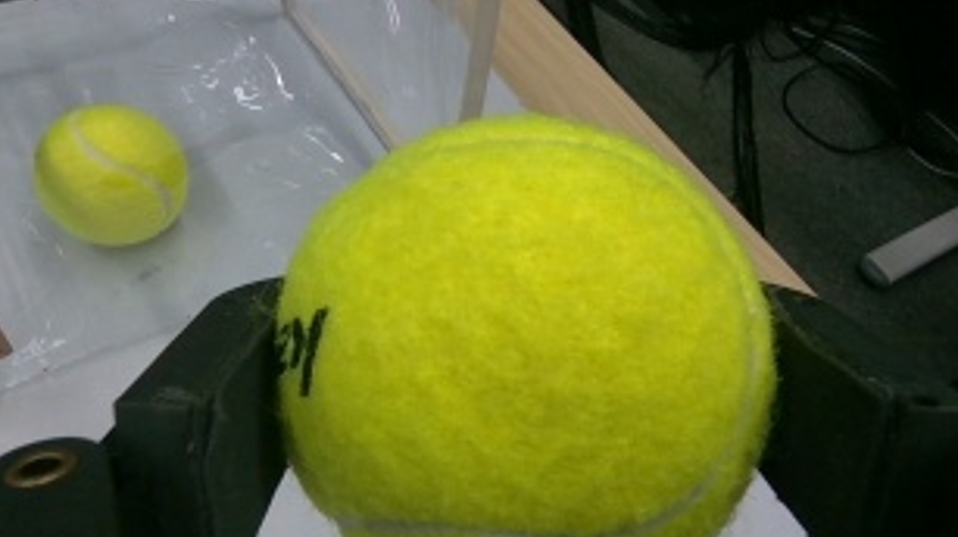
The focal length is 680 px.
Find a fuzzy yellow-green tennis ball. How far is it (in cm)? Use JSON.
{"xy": [525, 329], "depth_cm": 7.1}
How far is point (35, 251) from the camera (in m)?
0.334
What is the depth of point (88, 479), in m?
0.062
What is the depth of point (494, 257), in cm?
7.4
